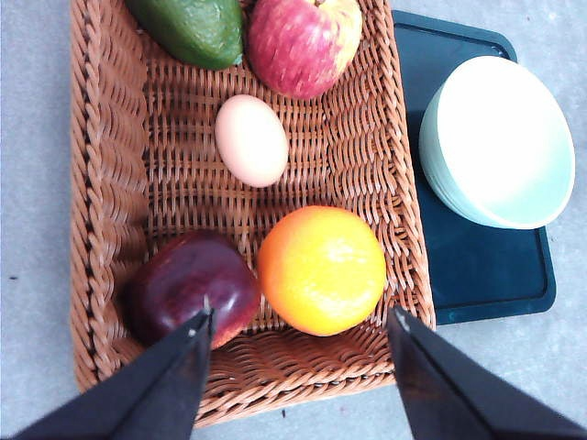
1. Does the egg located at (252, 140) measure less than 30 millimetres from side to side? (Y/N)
N
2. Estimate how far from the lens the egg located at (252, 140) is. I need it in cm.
About 25 centimetres
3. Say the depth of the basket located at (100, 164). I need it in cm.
About 20 centimetres
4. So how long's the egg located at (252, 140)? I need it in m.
About 0.06 metres
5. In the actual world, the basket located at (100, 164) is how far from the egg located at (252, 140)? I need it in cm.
About 9 centimetres
